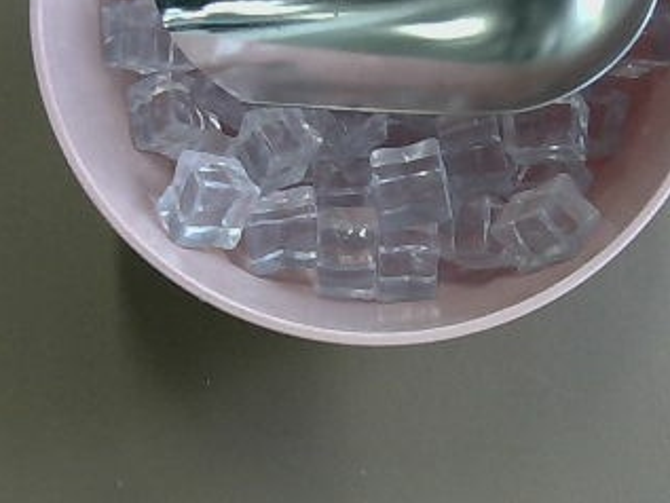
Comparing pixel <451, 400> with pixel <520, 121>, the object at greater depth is pixel <451, 400>.
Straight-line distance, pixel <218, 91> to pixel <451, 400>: 14.0 centimeters.
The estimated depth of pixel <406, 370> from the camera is 36.1 centimeters.
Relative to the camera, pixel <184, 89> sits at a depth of 31.8 centimeters.
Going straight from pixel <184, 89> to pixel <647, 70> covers 14.8 centimeters.
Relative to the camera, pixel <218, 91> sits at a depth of 31.5 centimeters.
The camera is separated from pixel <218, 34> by 29.5 centimeters.
